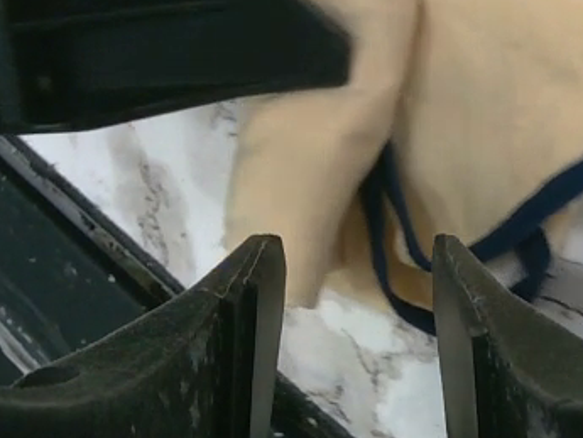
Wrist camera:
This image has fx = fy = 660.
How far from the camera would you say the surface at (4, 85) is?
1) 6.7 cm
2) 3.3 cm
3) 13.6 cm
3
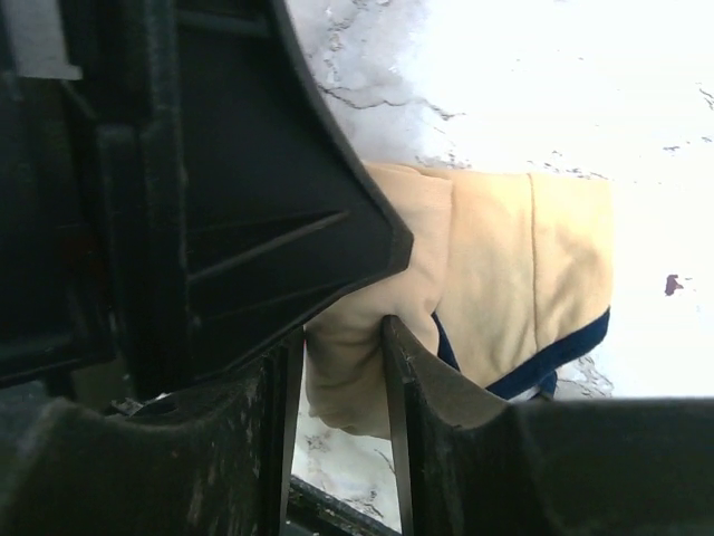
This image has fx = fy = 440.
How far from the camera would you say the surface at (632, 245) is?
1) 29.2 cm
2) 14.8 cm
2
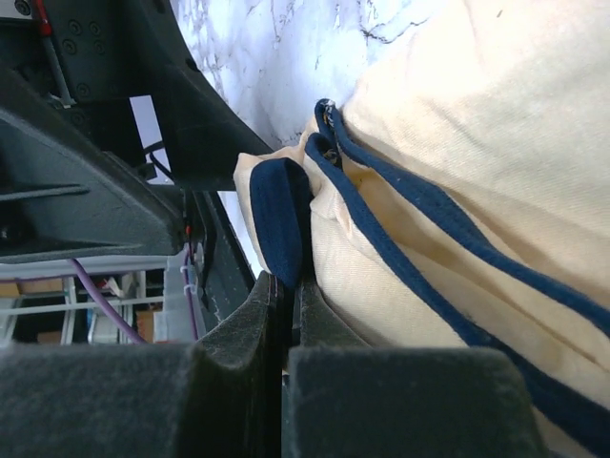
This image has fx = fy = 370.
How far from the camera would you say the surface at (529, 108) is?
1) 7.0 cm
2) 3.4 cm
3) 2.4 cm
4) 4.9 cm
1
